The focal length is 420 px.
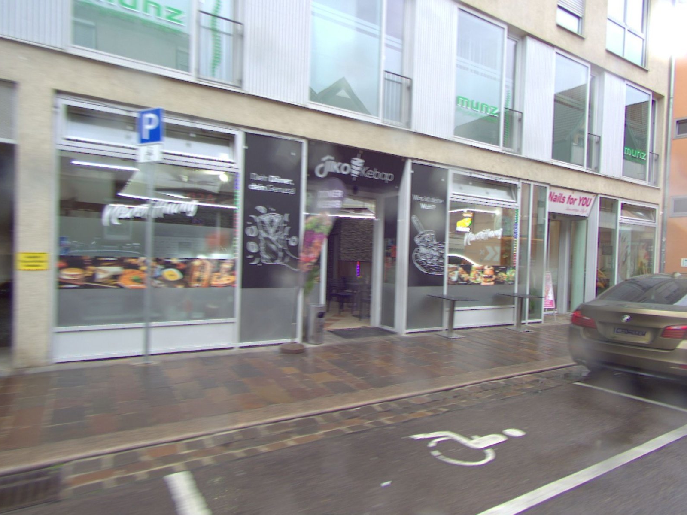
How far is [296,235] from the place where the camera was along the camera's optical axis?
265 inches

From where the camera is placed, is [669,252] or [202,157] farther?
[669,252]

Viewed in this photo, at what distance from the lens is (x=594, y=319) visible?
18.1 feet

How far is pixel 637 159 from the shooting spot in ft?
41.1

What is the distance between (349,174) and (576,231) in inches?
307

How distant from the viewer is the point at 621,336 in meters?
5.18

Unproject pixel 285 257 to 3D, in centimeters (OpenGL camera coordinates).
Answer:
(-92, 1, -665)

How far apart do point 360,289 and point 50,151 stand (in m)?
6.60

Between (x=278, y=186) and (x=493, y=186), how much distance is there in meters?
5.02

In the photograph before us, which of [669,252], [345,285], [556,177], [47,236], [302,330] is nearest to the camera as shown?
[47,236]

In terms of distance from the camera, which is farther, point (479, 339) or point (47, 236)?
point (479, 339)

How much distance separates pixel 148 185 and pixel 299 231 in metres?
2.33

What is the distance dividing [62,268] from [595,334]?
6.63 metres

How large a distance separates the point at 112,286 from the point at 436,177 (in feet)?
19.2

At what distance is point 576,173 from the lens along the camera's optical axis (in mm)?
10785

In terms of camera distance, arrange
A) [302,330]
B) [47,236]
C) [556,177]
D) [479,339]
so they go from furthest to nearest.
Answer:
[556,177] > [479,339] > [302,330] > [47,236]

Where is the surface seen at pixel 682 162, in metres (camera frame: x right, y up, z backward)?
(12.68, 3.42, -16.15)

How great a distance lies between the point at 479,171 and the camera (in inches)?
350

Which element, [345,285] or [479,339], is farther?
[345,285]

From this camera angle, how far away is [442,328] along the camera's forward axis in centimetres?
848

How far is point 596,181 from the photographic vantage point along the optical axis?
1129cm

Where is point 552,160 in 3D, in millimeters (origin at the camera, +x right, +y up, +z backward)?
(4982, 2217, -10208)

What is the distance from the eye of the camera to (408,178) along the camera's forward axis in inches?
315
